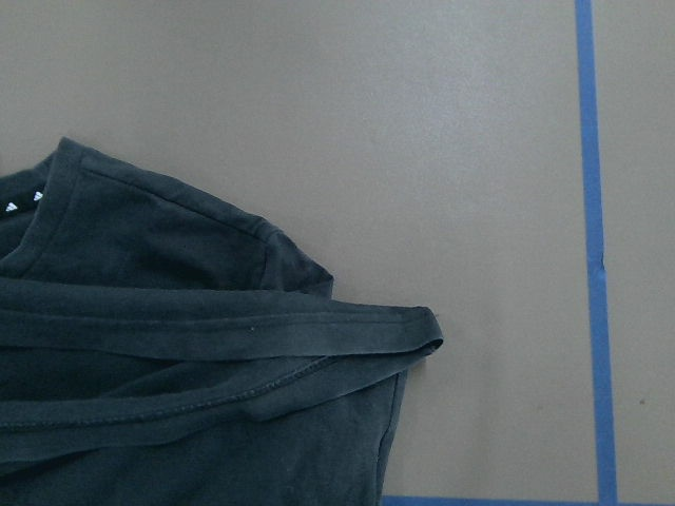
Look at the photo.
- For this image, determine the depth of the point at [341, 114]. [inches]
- Depth: 11.7 inches.
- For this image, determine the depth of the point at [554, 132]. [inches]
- Depth: 11.5 inches.
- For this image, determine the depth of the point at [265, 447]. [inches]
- Depth: 9.8 inches.
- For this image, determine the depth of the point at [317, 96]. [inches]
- Depth: 11.8 inches.
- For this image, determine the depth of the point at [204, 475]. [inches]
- Depth: 9.7 inches.
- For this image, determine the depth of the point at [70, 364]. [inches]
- Depth: 10.3 inches.
